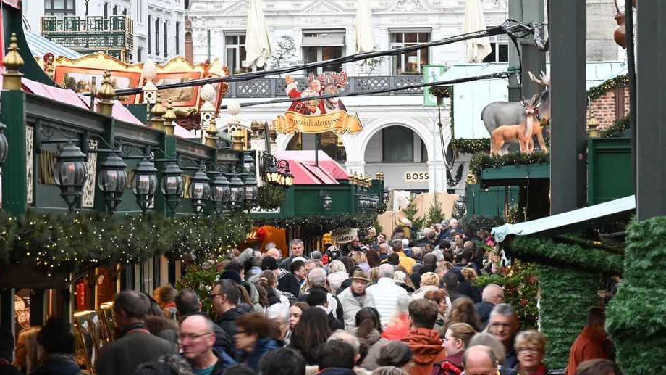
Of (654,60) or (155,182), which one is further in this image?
(155,182)

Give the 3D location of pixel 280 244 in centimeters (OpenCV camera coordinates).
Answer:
(-149, 160, 3734)

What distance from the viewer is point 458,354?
30.0 ft

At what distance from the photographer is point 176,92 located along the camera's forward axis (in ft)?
86.1

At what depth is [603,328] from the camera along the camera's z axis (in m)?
10.0

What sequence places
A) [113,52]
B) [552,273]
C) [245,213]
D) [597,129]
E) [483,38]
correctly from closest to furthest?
1. [552,273]
2. [597,129]
3. [245,213]
4. [113,52]
5. [483,38]

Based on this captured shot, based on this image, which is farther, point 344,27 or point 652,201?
point 344,27

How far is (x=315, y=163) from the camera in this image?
40756mm

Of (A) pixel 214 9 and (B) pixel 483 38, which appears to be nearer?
(B) pixel 483 38

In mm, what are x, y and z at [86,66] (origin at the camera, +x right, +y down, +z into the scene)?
(-4684, -2297, 25063)

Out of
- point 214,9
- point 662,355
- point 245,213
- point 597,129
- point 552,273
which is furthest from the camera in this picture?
point 214,9

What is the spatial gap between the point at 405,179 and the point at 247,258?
46137 millimetres

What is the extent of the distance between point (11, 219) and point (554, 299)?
485cm

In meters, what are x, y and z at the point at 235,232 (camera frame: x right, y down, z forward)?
(-1.39, 0.64, 18.77)

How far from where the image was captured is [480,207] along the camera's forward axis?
36550 mm

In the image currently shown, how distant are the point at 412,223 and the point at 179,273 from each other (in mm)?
30667

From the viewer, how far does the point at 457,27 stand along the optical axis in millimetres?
64268

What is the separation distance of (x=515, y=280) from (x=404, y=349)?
223 inches

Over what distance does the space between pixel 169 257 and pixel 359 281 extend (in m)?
2.53

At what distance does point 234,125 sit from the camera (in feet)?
81.3

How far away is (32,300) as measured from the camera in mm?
13293

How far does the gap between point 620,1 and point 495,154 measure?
214 inches

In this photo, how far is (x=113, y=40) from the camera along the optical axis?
52.7 m
